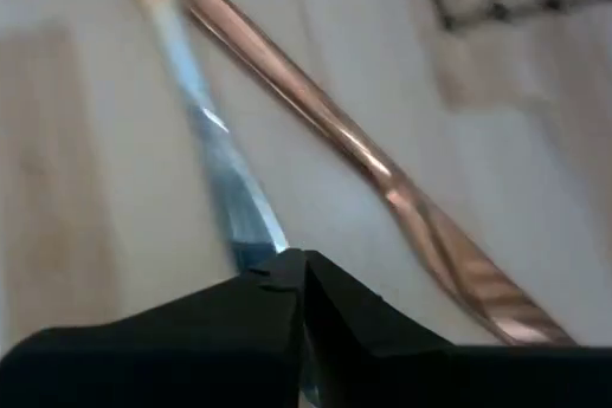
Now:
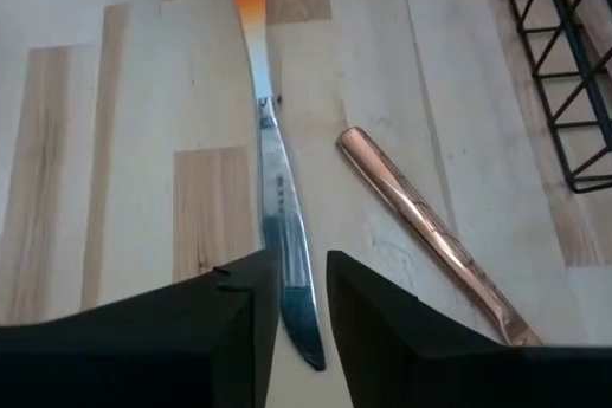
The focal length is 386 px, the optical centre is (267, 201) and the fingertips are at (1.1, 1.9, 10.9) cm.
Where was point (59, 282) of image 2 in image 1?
out of view
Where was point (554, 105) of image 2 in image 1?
out of view
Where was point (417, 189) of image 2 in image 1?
[280, 47]
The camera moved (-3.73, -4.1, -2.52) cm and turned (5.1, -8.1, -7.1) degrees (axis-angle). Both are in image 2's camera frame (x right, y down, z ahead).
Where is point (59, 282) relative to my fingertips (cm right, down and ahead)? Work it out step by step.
In image 1: out of view, so can't triangulate
Estimated depth ≈ 18.2 cm
Right of the camera = (x − centre x) × depth / focal length = (59 − 267) × 18.2 / 386 = -9.8 cm
Down from the camera = (y − centre y) × depth / focal length = (282 − 201) × 18.2 / 386 = 3.8 cm
Offset = (right, down, depth) − fingertips = (-9.8, 3.8, 18.2) − (1.1, 1.9, 10.9) = (-10.9, 1.9, 7.3) cm
If I closed now, would that point be between the fingertips? no
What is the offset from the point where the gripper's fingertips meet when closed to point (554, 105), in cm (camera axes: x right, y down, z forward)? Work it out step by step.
In image 1: out of view, so can't triangulate
Estimated depth ≈ 19.2 cm
Right of the camera ≈ 14.5 cm
Down from the camera ≈ -4.8 cm
Offset = (right, down, depth) − fingertips = (14.5, -4.8, 19.2) − (1.1, 1.9, 10.9) = (13.4, -6.7, 8.3) cm
If I closed now, would that point be between the fingertips? no
